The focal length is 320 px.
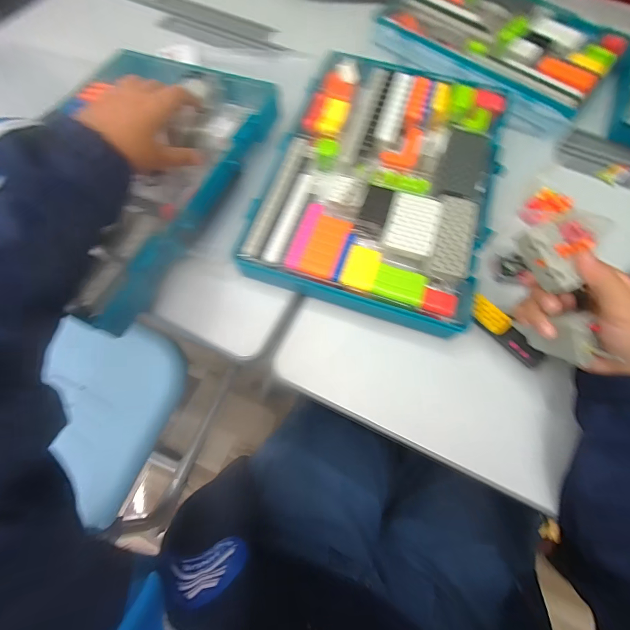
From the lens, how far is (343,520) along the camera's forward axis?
1.344 feet

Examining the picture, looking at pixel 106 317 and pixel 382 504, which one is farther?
pixel 382 504

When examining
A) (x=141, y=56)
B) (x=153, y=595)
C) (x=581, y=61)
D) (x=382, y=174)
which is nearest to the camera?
(x=153, y=595)

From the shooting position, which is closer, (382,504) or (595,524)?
(595,524)

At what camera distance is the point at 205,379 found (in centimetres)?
93.9

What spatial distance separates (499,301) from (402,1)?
1.764ft

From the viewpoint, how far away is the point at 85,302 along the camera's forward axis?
0.29 m

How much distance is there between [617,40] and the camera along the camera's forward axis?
1.686ft

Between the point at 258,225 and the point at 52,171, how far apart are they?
17.6 centimetres

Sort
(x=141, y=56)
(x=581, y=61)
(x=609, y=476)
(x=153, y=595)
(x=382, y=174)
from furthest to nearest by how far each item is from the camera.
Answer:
1. (x=581, y=61)
2. (x=141, y=56)
3. (x=382, y=174)
4. (x=609, y=476)
5. (x=153, y=595)

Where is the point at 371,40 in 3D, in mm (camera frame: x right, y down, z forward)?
(94, -454, 527)

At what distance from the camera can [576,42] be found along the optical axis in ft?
1.69

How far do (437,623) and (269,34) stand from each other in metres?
0.89

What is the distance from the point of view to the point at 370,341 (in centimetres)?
35.5

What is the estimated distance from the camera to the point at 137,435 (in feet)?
1.83

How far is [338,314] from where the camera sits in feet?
1.18

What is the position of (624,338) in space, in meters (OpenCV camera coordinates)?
(0.238, 0.018, 0.245)

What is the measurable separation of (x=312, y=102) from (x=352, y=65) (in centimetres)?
8.7

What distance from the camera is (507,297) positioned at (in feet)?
1.21

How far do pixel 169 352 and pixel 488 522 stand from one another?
1.859 feet

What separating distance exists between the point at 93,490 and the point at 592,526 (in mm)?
647

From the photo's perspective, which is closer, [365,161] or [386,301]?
[386,301]

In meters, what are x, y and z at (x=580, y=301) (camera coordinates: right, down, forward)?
(0.217, -0.011, 0.260)
